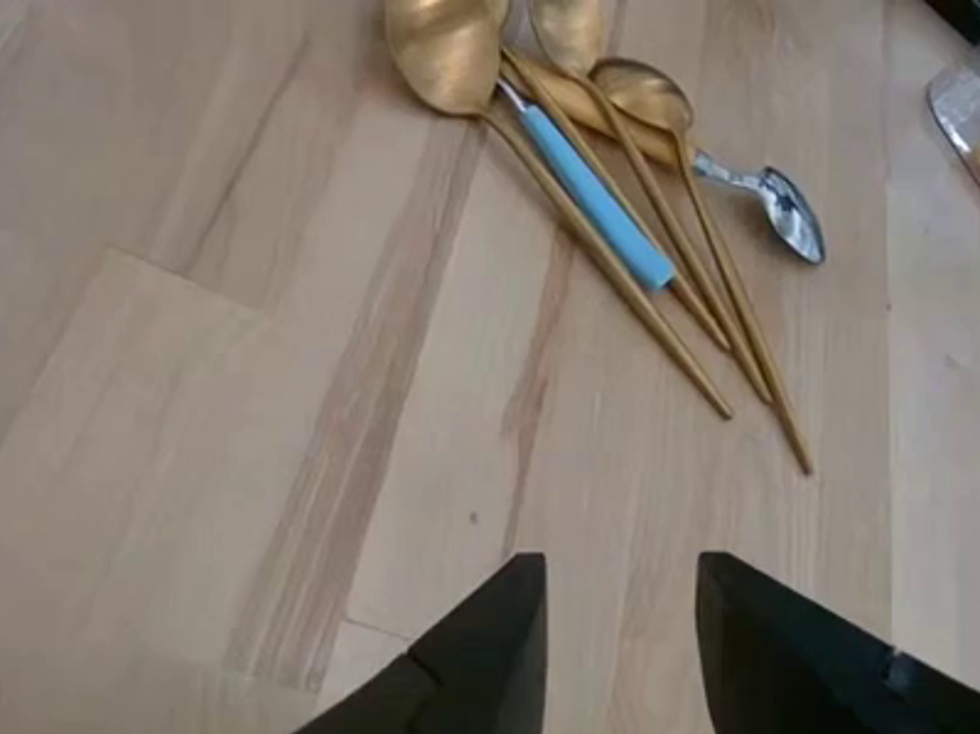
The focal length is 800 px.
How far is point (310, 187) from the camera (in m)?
0.256
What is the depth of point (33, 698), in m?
0.177
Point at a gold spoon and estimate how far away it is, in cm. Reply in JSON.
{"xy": [426, 40], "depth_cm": 27.8}
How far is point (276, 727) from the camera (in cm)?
20.2
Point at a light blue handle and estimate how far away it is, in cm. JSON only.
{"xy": [644, 258], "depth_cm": 31.5}
